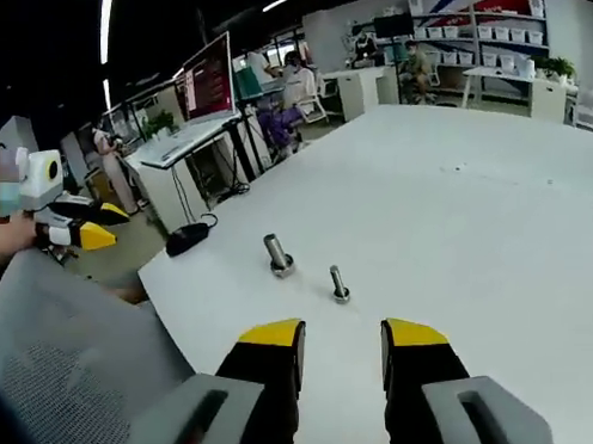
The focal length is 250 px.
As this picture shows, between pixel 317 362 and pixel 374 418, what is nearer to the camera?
pixel 374 418

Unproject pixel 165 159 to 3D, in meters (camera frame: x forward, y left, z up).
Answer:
(0.569, 0.340, 0.154)

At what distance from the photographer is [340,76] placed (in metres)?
3.131

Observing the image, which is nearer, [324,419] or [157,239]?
[324,419]

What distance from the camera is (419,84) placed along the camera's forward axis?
3410 millimetres

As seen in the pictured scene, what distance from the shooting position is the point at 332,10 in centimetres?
395.3

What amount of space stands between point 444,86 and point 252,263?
5.152 m

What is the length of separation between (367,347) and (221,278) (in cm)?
26.0

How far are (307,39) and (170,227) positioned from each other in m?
4.698

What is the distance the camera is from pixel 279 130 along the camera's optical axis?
7.803 ft

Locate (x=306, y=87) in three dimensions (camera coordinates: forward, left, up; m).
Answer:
(2.468, -0.077, 1.463)

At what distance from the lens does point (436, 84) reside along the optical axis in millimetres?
3629

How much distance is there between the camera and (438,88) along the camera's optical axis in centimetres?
376.0

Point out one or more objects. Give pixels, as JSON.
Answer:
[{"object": "grey mesh chair", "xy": [65, 392]}]

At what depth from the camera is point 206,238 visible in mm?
523

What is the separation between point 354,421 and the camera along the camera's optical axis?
0.176m

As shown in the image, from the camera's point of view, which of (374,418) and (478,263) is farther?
(478,263)

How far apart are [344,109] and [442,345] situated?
375.8cm
